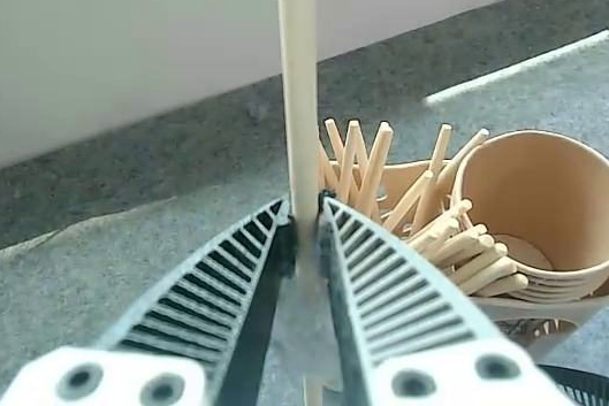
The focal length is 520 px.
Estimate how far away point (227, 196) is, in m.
0.45
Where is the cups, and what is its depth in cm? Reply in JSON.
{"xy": [552, 198], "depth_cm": 25.9}
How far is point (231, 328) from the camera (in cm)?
9.0
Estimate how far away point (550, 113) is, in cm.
49.8
